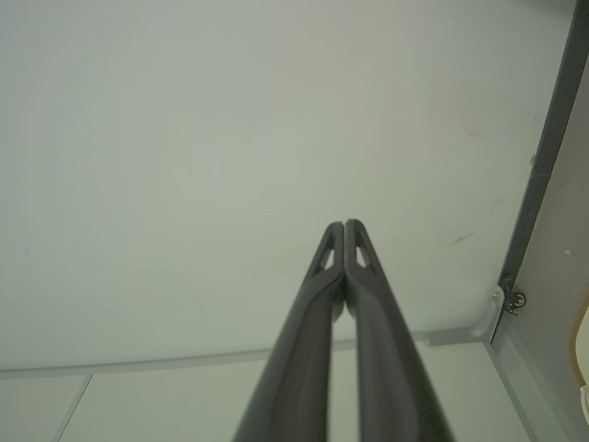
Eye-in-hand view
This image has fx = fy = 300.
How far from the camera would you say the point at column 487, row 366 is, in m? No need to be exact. 0.76 m
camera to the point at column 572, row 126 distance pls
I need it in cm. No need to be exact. 50 cm
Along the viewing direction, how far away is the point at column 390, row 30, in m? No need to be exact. 0.45 m
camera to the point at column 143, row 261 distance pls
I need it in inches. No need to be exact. 29 in
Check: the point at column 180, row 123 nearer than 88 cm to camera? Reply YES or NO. YES
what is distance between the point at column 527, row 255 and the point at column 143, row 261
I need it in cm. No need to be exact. 91 cm
